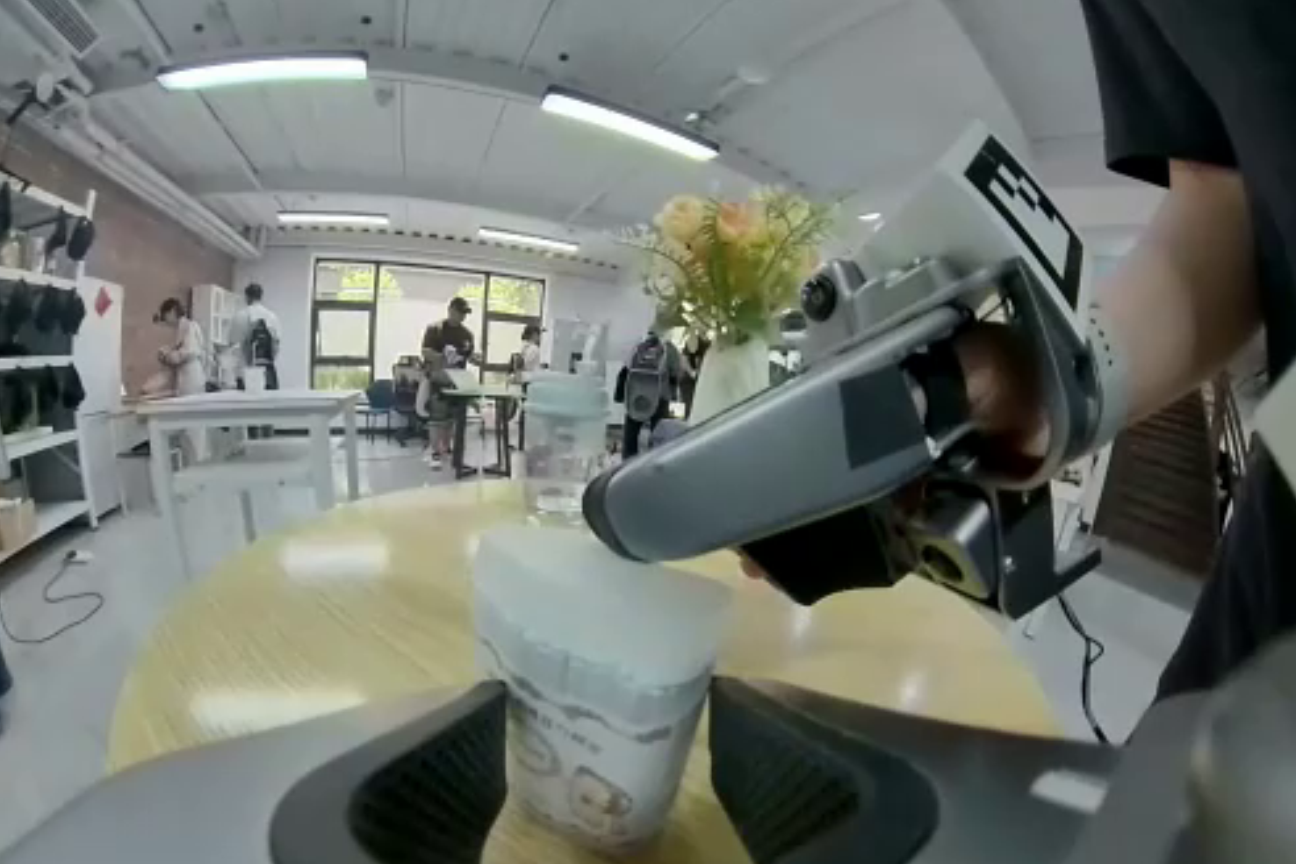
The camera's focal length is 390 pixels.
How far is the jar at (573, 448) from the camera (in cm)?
41.0
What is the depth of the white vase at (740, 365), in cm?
32.7
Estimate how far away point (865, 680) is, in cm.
18.8
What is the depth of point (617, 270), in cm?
505.2
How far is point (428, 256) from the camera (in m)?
4.804
